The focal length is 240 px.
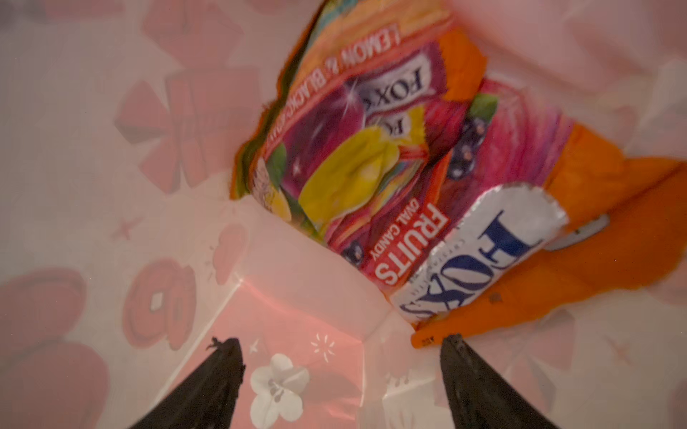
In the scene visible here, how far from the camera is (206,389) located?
0.070 m

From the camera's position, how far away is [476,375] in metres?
0.071

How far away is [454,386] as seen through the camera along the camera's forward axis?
3.32 inches

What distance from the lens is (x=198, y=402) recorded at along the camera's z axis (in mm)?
67

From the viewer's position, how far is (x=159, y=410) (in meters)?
0.061

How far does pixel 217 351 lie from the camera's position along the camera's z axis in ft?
0.272

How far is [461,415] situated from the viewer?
80 mm

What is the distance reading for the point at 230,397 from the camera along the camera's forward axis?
0.278ft

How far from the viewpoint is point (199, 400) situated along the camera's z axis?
0.219 feet
